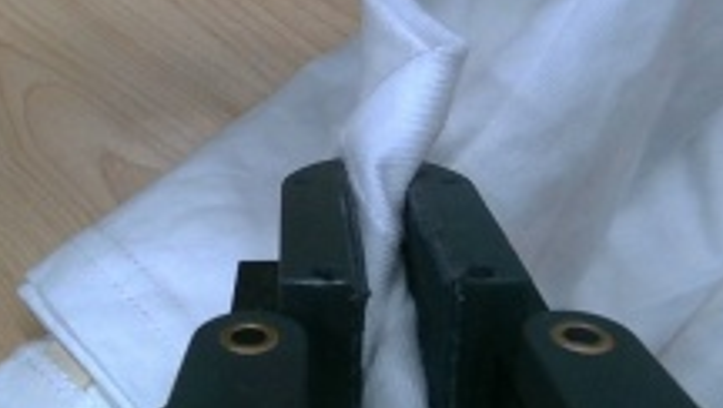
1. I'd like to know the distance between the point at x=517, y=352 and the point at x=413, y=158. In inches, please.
Somewhere around 1.5 inches.
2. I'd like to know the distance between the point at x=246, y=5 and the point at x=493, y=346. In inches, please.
Somewhere around 7.8 inches.
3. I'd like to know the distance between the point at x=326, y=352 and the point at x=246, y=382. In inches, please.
Somewhere around 0.6 inches.
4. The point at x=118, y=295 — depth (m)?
About 0.161 metres.
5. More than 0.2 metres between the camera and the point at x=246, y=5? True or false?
true
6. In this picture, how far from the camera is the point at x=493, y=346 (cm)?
Maybe 7.7 centimetres.
